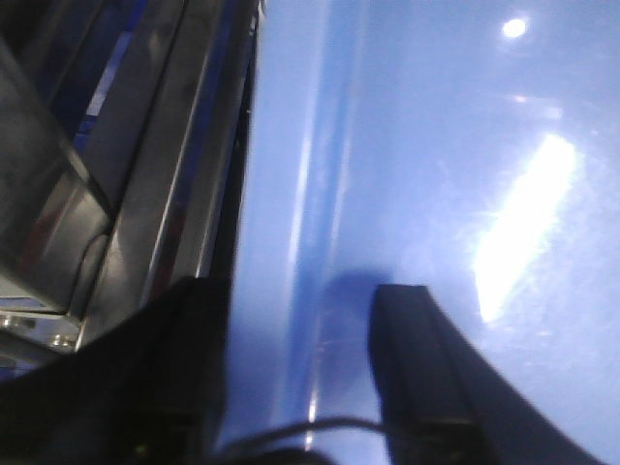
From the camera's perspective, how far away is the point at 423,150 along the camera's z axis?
16.5 cm

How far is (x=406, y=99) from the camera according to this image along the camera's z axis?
0.17m

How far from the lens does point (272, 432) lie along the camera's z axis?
103 mm

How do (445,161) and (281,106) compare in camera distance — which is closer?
(281,106)

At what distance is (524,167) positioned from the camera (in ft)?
0.54

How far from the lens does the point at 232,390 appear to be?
9.9cm

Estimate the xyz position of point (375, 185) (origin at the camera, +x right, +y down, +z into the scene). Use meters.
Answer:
(0.027, -0.009, 0.164)

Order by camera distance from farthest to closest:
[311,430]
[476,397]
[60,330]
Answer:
[60,330] → [311,430] → [476,397]

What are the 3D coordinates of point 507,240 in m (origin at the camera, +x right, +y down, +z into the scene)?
(0.070, 0.010, 0.161)

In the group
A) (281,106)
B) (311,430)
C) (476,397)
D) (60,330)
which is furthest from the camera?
(60,330)

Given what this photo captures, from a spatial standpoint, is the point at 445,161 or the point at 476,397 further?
the point at 445,161

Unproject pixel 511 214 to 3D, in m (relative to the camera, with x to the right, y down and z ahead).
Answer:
(0.072, 0.001, 0.161)

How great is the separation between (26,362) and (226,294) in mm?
149

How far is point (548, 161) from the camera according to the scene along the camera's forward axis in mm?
163

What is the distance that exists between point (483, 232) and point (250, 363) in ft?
0.32

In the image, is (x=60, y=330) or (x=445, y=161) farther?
(x=60, y=330)

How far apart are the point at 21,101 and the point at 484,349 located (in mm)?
171

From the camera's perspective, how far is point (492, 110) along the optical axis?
16.6 cm

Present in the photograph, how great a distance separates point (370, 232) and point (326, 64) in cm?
6.8

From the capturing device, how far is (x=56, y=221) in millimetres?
197

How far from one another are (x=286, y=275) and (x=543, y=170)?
0.357 feet

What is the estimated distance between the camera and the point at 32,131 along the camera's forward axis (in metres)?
0.16
